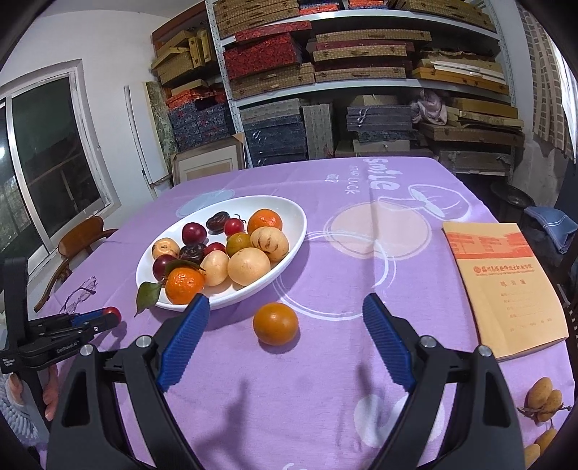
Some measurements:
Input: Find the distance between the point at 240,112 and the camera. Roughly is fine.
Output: 129 cm.
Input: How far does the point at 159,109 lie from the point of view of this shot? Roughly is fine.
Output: 134 cm.
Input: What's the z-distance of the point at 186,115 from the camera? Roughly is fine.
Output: 142 cm.
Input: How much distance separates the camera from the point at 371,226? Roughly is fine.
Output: 31 cm.
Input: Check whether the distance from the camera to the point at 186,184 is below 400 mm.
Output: No.
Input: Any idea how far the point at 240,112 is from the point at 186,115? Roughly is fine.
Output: 50 cm.
